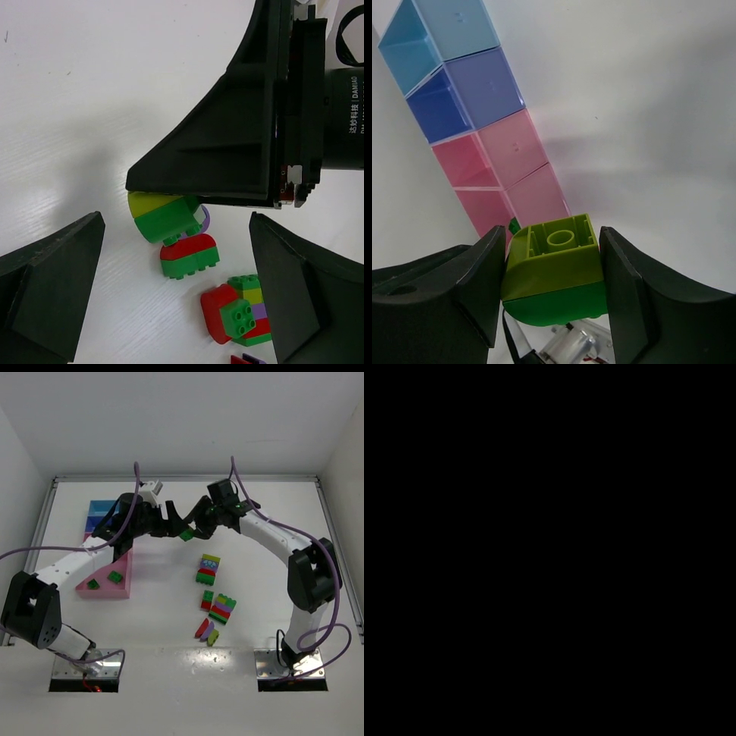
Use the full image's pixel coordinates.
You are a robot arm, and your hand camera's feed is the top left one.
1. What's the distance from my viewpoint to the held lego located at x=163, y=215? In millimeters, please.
That's 169 millimeters.
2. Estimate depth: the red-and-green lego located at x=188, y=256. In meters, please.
Around 0.341 meters.
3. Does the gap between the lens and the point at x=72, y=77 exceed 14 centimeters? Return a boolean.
True
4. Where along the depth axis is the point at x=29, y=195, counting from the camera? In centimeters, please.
Roughly 29.8 centimeters from the viewpoint.
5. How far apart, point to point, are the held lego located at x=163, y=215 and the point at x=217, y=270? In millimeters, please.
They're about 251 millimeters apart.
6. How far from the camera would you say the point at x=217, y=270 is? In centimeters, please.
39.2 centimeters, roughly.
